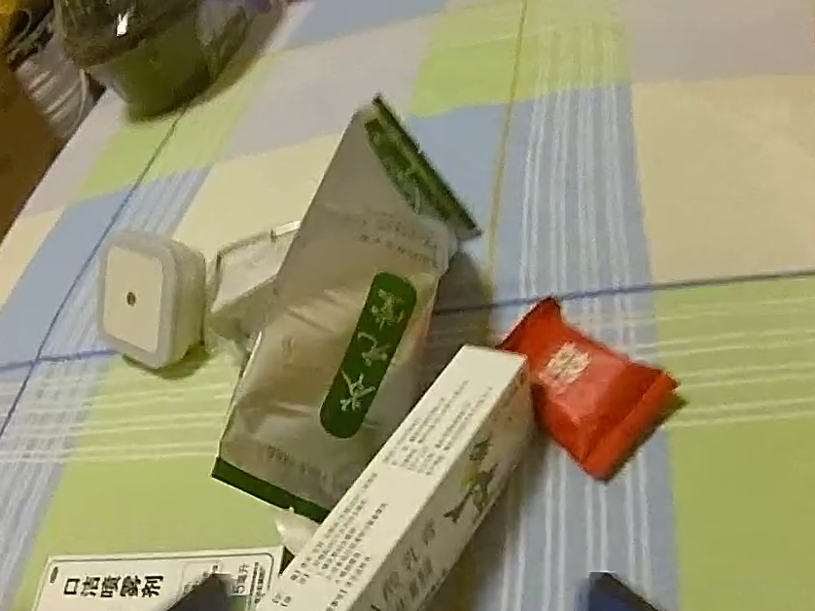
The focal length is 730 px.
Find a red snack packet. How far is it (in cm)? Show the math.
Pixel: (585, 400)
Edge pixels: (517, 321), (645, 440)
Span in the image = sqrt((645 - 517)^2 + (440 - 321)^2) = 175 px
True span: about 6.9 cm
Distance = focal length * true span / span in the image = 730 * 6.9 / 175 = 28.8 cm
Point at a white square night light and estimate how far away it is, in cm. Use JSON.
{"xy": [143, 297], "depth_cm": 35.6}
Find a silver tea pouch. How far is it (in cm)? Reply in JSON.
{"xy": [343, 320], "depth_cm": 25.3}
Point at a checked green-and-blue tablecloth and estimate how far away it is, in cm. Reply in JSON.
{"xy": [596, 125], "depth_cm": 38.6}
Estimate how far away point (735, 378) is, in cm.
26.4
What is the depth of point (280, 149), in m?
0.476
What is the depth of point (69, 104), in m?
1.382
